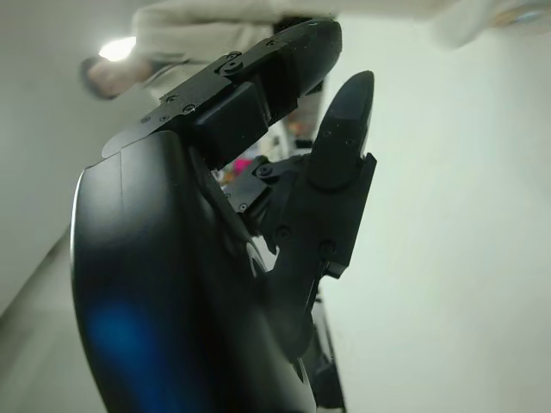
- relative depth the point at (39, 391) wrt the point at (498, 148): 1.741 metres.
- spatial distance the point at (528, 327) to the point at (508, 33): 0.225 metres.
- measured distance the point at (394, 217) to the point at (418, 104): 0.147 metres.
